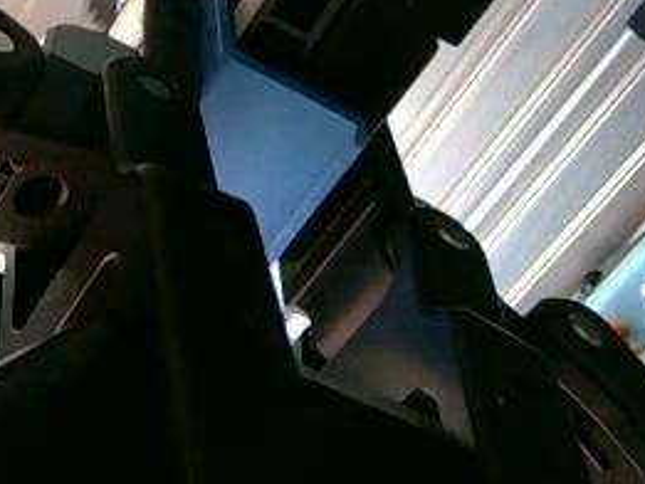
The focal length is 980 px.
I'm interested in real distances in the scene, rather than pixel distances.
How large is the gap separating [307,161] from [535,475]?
0.061m

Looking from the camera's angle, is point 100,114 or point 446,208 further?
point 446,208

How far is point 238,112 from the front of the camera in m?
0.135

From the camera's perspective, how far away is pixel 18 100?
0.332ft

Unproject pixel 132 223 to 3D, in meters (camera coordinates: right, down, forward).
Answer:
(-0.018, -0.002, 0.091)

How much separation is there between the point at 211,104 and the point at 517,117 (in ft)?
1.507

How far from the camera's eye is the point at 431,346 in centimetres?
10.9

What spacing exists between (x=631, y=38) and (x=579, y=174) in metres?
0.089

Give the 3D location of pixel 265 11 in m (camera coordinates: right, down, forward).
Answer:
(-0.008, -0.032, 0.132)

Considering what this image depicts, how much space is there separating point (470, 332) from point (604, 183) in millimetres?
527

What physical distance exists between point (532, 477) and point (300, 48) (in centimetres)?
6.8

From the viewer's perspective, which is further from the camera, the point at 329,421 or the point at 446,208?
the point at 446,208

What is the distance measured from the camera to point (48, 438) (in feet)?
0.236

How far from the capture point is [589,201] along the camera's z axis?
61.6 cm

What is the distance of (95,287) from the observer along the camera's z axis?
0.310ft

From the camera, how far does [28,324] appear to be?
104mm

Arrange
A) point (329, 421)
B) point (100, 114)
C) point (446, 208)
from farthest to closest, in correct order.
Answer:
point (446, 208)
point (100, 114)
point (329, 421)

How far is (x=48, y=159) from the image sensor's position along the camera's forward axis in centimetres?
10.4

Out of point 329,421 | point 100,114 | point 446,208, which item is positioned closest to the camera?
point 329,421

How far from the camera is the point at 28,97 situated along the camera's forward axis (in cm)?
10.3

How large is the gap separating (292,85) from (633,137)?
49.4cm

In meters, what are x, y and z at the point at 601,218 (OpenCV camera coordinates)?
(0.167, -0.016, 0.625)
